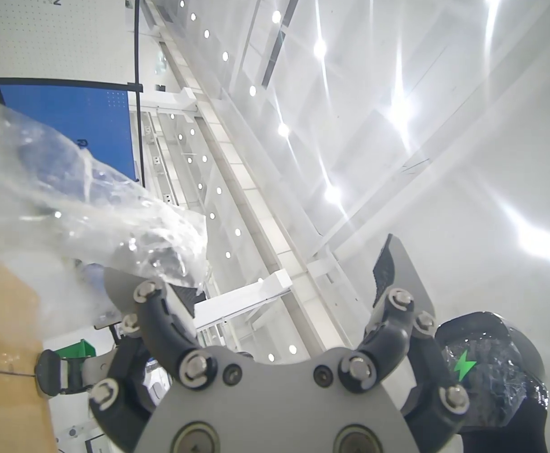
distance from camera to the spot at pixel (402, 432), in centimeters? 4.8
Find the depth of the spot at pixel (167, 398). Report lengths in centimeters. 5.4
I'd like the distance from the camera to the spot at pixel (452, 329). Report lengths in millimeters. 427
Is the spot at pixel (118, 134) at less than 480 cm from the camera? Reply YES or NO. YES
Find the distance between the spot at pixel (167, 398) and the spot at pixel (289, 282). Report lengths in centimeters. 451.6
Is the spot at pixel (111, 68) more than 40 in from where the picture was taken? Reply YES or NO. YES
